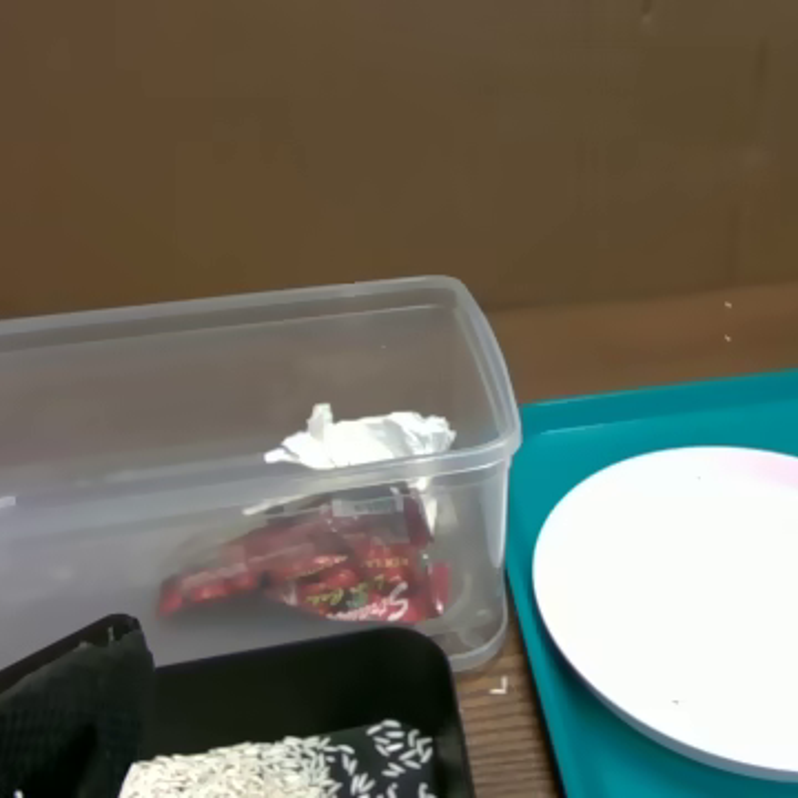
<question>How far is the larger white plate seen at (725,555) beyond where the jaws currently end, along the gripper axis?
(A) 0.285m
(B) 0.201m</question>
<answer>B</answer>
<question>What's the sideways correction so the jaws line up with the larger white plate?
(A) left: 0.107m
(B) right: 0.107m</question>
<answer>B</answer>
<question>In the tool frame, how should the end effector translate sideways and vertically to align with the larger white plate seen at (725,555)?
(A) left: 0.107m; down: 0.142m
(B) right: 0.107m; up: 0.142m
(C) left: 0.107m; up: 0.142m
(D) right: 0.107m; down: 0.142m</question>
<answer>D</answer>
